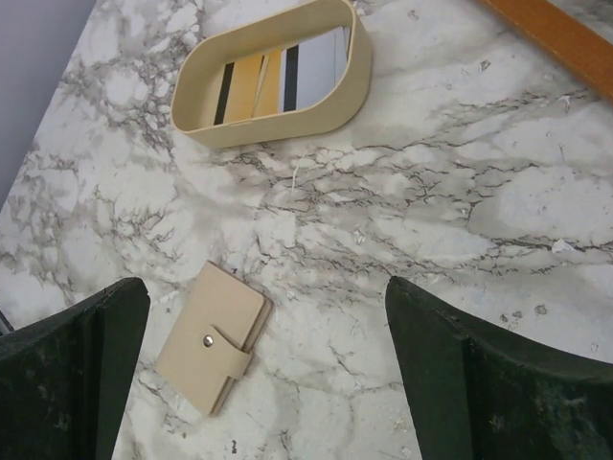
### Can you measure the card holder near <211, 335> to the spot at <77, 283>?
Roughly 24.1 centimeters

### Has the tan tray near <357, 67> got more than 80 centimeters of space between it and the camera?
No

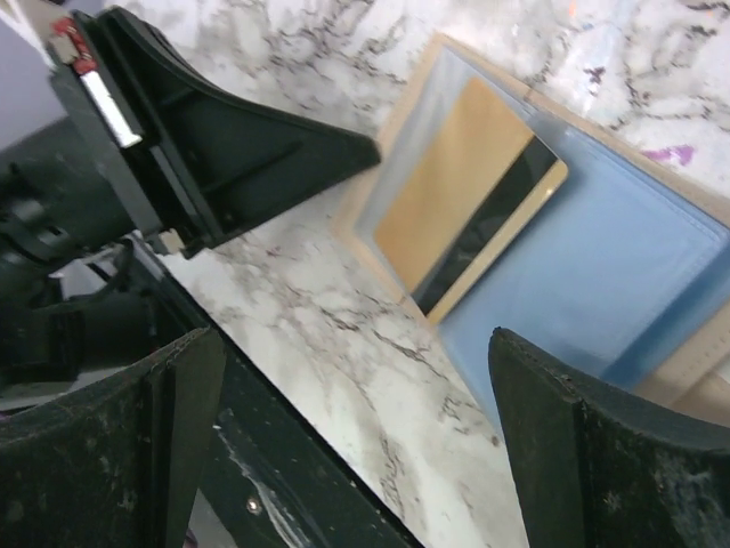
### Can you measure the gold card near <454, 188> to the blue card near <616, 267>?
Roughly 6.6 centimeters

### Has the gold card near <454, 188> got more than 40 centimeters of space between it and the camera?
No

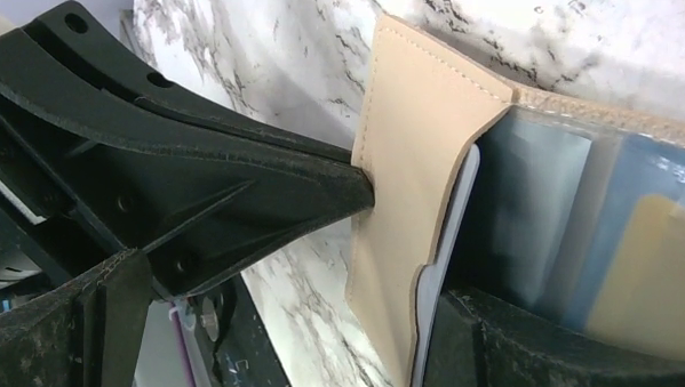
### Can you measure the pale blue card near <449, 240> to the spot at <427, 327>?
Roughly 2.1 centimeters

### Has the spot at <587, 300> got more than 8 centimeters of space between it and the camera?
Yes

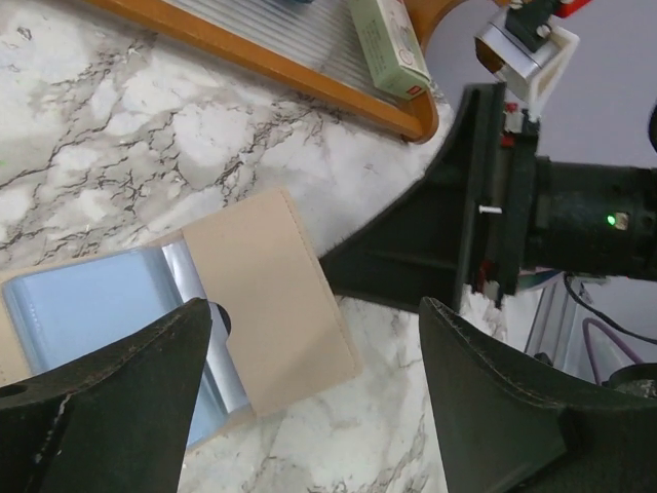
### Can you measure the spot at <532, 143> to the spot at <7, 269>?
Roughly 23.6 centimeters

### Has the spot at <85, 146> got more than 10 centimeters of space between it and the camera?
Yes

